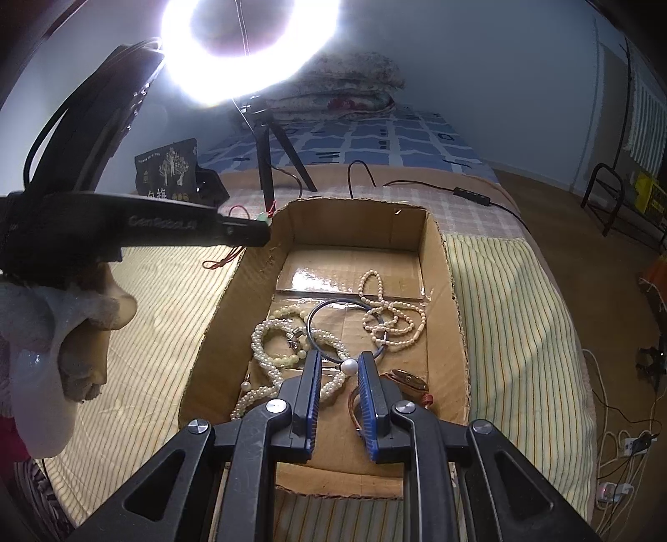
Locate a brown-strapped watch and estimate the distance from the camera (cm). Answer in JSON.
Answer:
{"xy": [407, 380], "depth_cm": 16.5}

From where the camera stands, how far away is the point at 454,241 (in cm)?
30.7

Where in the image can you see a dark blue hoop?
[334, 329]

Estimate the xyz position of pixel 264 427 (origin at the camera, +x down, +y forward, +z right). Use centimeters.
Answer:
(4.0, 6.6, -2.1)

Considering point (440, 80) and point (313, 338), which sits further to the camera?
point (440, 80)

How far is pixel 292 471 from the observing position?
144 mm

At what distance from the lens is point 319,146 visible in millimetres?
678

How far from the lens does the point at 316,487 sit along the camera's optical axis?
0.108 metres

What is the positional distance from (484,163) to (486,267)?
497 millimetres

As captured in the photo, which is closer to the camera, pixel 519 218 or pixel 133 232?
pixel 133 232

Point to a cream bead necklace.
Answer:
(388, 317)

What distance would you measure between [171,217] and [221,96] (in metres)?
0.340

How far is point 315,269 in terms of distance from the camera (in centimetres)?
28.3

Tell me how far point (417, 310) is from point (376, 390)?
0.166 m

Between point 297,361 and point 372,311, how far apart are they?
8.4cm

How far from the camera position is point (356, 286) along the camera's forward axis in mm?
263

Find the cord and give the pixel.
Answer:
(221, 261)

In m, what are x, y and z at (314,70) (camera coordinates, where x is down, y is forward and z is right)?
(-0.878, 0.743, -0.083)

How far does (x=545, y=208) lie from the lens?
1.019 m

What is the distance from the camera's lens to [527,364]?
185mm

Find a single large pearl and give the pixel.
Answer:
(349, 367)

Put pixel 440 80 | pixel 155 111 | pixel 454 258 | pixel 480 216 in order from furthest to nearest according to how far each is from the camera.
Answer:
1. pixel 440 80
2. pixel 155 111
3. pixel 480 216
4. pixel 454 258
